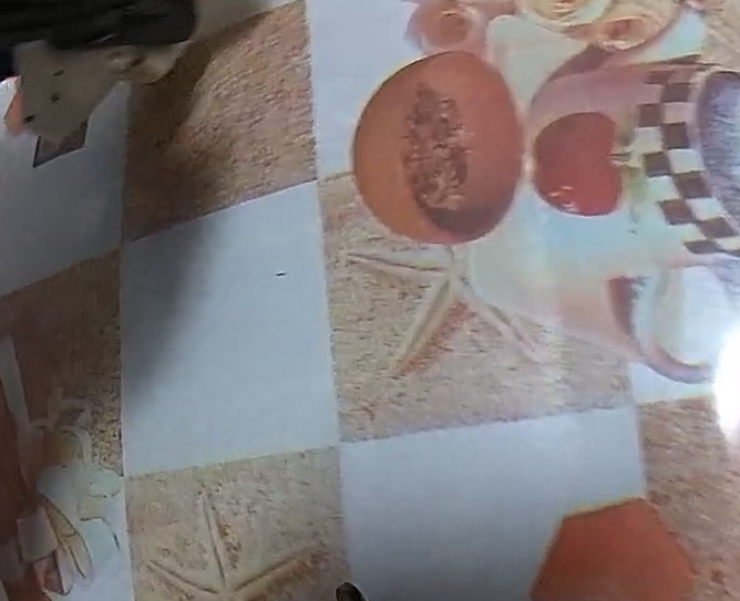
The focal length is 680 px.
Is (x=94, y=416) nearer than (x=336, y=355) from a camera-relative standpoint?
No

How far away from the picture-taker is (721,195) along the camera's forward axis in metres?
0.13

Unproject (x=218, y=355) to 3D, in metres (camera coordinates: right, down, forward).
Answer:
(-0.038, 0.013, 0.167)

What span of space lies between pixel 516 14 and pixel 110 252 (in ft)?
0.43

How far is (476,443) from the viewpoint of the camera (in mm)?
138

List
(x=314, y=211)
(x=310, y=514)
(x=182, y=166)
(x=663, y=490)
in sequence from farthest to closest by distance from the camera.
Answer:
(x=182, y=166), (x=314, y=211), (x=310, y=514), (x=663, y=490)

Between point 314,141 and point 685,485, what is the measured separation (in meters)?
0.12

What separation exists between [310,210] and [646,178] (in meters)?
0.08

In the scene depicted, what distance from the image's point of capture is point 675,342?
12.9 centimetres

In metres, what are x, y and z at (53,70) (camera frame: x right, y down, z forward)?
(-0.080, -0.064, 0.157)

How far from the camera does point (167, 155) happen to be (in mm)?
194

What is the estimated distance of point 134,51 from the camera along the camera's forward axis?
0.540ft

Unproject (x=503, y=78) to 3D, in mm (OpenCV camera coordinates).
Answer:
(32, -56, 160)

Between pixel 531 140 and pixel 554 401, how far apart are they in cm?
6.1

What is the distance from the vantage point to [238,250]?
17.4cm

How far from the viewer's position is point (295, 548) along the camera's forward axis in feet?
0.48

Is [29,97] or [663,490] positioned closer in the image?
[663,490]

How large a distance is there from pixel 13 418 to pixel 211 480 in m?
0.08

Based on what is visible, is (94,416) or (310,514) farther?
(94,416)

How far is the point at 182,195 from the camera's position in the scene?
187mm

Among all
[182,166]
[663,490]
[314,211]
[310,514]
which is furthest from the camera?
[182,166]

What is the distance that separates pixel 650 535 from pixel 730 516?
0.055ft

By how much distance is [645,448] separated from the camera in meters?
0.12
